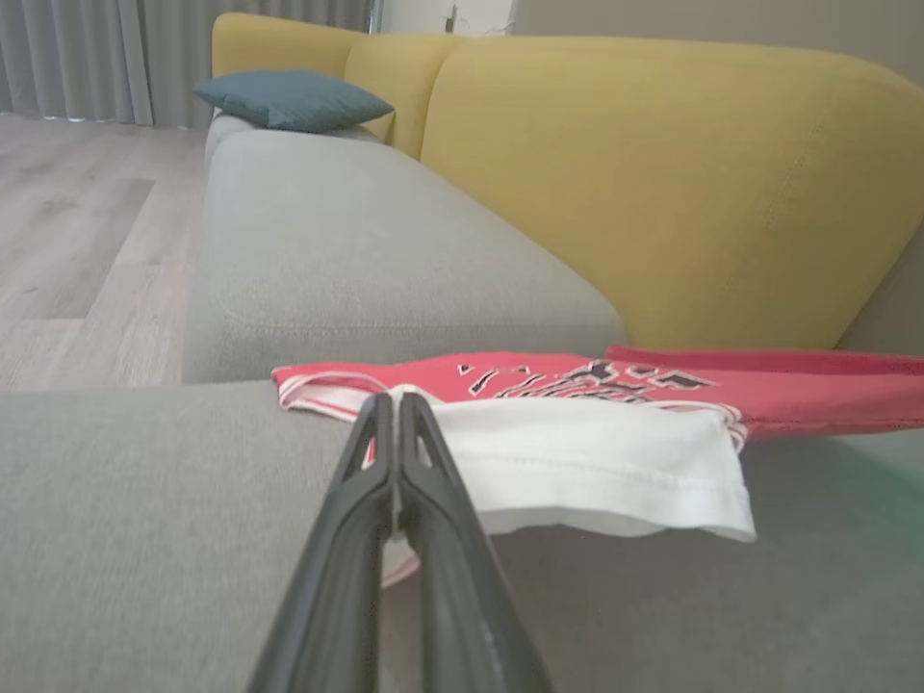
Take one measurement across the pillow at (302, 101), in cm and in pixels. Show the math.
True size: about 56.8 cm
Opposite edges: (206, 101), (384, 101)
Size in pixels = 384 - 206 = 178 px
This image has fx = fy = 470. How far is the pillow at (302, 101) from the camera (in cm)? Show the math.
Depth = focal length * true size / size in pixels = 470 * 56.8 / 178 = 150.0 cm
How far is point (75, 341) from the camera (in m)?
0.95
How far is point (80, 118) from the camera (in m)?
2.84
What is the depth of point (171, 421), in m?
0.29
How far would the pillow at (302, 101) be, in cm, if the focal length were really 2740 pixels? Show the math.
Depth = focal length * true size / size in pixels = 2740 * 56.8 / 178 = 874.3 cm
